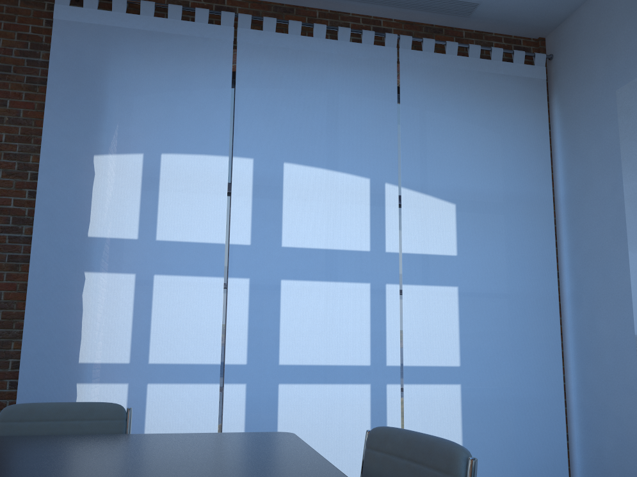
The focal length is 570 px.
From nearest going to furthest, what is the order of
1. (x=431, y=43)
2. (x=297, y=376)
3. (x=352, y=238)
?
(x=297, y=376) < (x=352, y=238) < (x=431, y=43)

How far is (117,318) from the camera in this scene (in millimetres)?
3899

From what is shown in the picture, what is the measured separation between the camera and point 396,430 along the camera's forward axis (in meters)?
1.72

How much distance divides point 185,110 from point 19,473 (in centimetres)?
320

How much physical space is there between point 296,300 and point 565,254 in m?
2.30

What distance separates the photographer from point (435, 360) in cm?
432

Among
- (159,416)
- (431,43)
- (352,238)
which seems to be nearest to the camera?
(159,416)

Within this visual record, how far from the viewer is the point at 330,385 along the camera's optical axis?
4115mm

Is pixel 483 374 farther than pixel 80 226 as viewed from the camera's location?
Yes

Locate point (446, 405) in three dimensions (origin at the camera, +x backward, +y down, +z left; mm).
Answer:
(-4271, 1273, -973)

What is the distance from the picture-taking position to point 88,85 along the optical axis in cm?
418

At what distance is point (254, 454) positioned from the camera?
6.17ft

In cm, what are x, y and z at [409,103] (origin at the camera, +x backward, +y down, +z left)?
(-470, -111, -75)

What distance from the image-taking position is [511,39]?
5.17m

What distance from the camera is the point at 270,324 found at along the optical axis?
4114mm

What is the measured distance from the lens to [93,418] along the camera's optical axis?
8.03 ft

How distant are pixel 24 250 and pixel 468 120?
3.57 meters

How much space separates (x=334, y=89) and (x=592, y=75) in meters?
2.04

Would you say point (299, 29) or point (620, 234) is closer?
point (620, 234)

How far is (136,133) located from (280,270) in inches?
57.5

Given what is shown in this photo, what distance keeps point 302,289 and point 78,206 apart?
1697mm

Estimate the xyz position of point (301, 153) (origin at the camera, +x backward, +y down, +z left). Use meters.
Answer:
(-4.42, -0.66, 0.13)

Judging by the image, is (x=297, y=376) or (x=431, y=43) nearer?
(x=297, y=376)
